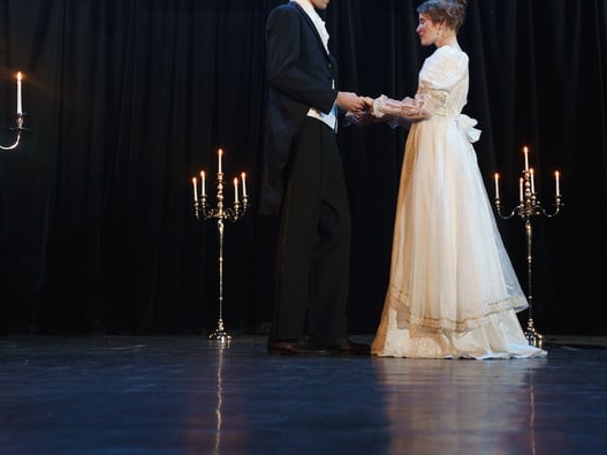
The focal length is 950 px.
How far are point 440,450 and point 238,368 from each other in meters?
1.81

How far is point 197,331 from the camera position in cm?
665

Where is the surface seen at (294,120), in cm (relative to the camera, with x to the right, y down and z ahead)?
(-4, -44, 389)

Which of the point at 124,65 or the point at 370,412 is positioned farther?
the point at 124,65

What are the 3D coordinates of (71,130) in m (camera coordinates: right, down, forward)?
(-1.66, -0.70, 6.94)

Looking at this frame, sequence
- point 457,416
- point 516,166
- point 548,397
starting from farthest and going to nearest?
point 516,166
point 548,397
point 457,416

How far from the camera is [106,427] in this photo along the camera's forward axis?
1.51 meters

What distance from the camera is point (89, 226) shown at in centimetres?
685

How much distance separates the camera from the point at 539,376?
8.54 feet

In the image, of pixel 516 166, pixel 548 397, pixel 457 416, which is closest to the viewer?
pixel 457 416

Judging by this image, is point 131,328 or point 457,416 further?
point 131,328

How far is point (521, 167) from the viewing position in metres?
6.38

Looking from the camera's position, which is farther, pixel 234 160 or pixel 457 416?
pixel 234 160

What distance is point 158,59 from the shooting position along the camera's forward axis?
6.93m

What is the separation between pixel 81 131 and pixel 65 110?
0.20 meters

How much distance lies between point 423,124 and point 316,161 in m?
0.49

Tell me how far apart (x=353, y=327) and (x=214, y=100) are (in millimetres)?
1912

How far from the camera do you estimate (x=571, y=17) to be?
6.39 metres

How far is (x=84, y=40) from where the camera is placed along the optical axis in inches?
276

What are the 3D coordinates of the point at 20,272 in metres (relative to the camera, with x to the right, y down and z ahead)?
(-1.98, 0.31, 6.81)

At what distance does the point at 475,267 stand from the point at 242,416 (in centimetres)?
217

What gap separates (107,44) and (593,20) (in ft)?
11.4

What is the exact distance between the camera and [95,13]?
706 cm
